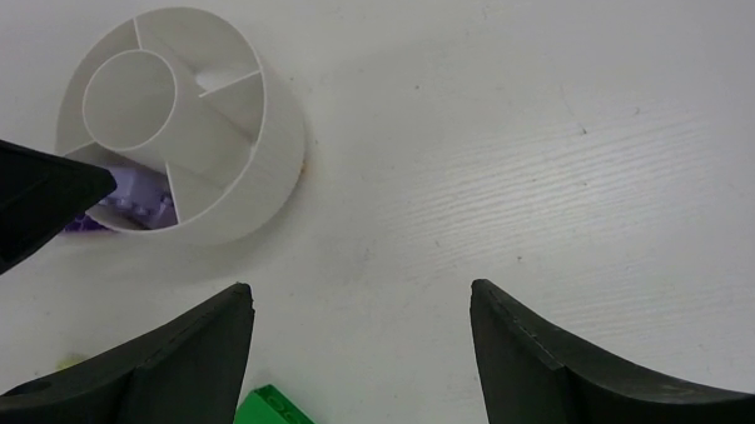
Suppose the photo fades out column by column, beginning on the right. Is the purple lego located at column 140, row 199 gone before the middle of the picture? No.
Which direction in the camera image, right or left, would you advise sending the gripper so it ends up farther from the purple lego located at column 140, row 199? Right.
